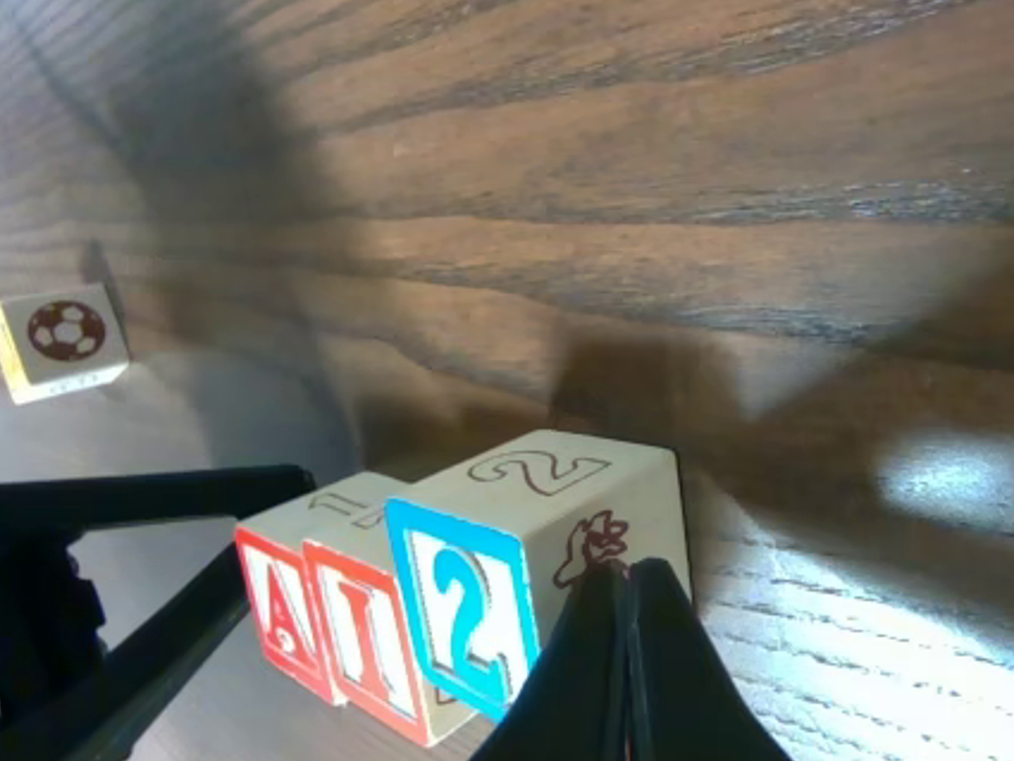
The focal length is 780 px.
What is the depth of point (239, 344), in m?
0.202
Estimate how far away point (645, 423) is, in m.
0.114
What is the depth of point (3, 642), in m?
0.145
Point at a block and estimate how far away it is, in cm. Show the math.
Pixel: (58, 339)
Edges: (46, 295), (69, 390)
Span in pixels = sqrt((69 - 46)^2 + (390 - 295)^2) = 98 px
True span ≈ 3.2 cm
Depth = focal length * true span / span in pixels = 780 * 3.2 / 98 = 25.5 cm
